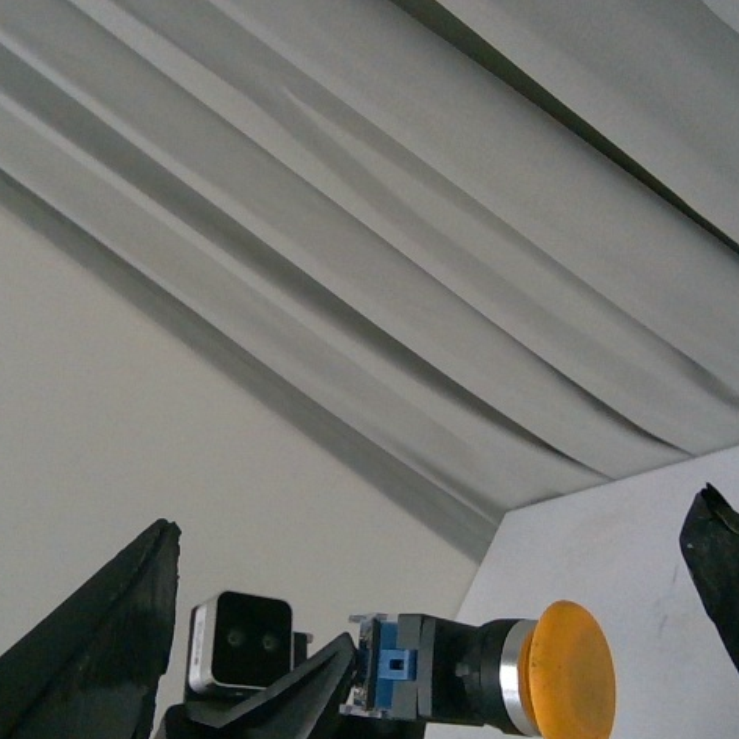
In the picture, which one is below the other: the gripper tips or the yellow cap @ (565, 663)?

the yellow cap @ (565, 663)

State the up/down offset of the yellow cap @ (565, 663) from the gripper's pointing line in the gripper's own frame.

6.6cm down

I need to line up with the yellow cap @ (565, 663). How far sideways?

4.3cm to the right

